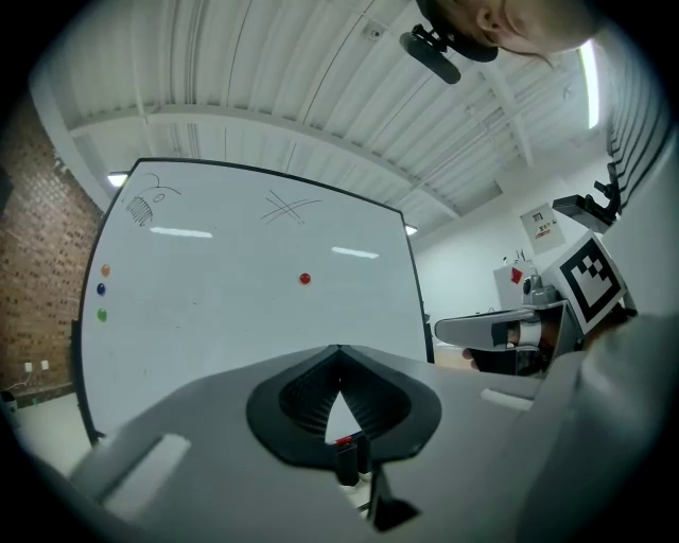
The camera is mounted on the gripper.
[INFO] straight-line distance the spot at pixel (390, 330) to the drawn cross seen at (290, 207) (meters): 0.552
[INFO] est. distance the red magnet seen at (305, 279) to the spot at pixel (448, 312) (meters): 3.514
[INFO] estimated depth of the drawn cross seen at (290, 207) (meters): 0.500
